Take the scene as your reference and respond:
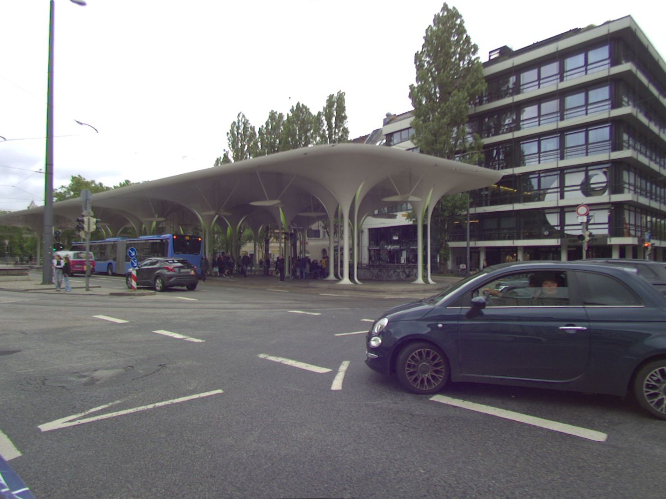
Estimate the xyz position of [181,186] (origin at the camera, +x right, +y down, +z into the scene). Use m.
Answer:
(-9.79, -3.96, 26.44)

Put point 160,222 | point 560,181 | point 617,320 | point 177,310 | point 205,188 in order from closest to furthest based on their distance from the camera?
point 617,320 → point 177,310 → point 205,188 → point 160,222 → point 560,181

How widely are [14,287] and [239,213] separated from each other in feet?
76.8

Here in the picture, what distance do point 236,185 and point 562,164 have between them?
29747 mm

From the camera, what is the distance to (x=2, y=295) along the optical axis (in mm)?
17207

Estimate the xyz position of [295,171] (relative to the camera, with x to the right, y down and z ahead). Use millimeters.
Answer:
(-2019, -4066, 22006)

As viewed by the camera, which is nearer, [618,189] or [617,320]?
[617,320]

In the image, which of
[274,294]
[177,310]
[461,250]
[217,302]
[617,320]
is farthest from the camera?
[461,250]

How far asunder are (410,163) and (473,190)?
30.3 feet

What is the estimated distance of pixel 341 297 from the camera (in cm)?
1941

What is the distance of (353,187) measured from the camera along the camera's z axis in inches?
898

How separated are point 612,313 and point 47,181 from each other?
76.9ft

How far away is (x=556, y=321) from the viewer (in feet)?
14.1

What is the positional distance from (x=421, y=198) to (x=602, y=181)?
22322 millimetres

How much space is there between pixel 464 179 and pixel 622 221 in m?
21.6

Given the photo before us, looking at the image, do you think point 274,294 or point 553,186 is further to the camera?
point 553,186

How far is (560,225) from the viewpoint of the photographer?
40.4 meters

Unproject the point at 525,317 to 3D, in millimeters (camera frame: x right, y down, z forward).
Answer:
(1970, 679, 4344)

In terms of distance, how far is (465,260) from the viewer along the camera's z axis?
2042 inches

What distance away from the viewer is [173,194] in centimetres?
3018

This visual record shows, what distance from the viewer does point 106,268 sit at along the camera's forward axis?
3288cm

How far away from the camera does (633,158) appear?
35.8m

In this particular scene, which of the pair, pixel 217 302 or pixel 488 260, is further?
pixel 488 260
